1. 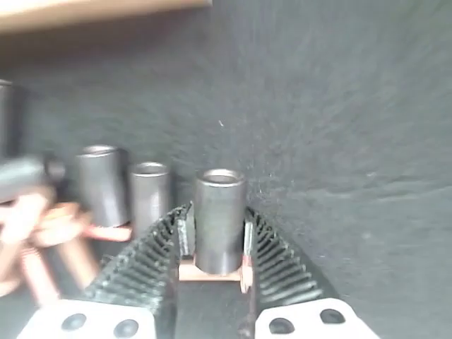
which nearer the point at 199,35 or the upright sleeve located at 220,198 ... the upright sleeve located at 220,198
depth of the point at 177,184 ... 6.3 inches
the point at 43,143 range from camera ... 6.1 inches
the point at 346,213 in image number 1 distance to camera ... 6.3 inches
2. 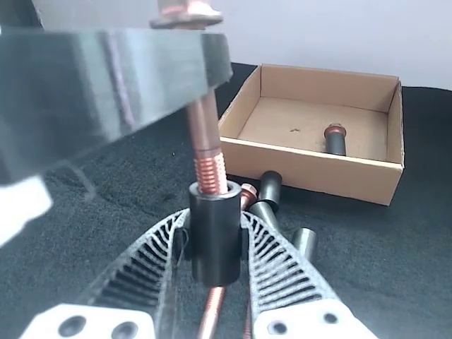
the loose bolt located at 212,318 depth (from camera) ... 7.8 inches
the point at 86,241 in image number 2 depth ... 10.4 inches
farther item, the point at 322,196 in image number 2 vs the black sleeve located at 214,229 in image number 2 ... the point at 322,196 in image number 2
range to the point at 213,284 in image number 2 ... 4.7 inches
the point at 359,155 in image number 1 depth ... 5.9 inches
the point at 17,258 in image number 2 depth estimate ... 10.3 inches
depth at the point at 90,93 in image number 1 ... 5.7 inches
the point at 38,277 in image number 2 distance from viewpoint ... 9.6 inches
